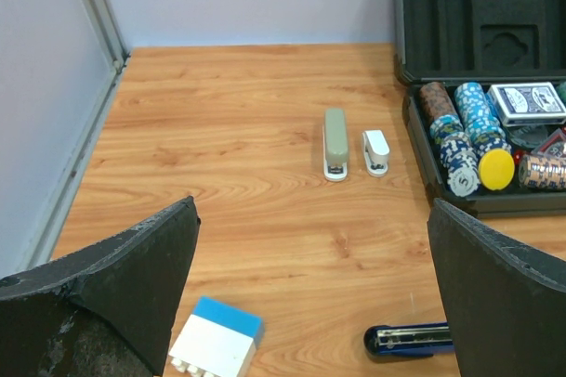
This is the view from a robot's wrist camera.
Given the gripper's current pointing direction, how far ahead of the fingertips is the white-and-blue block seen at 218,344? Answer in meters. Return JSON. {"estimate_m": 0.015}
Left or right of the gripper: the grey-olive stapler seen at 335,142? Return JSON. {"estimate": "right"}
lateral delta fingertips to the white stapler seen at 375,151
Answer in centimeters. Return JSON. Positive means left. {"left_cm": -7.3}
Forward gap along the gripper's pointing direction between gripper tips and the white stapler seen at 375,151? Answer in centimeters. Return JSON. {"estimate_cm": 24.4}
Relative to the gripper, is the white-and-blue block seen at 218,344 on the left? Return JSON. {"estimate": true}
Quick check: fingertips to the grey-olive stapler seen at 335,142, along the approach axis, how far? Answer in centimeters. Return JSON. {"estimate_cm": 25.2}
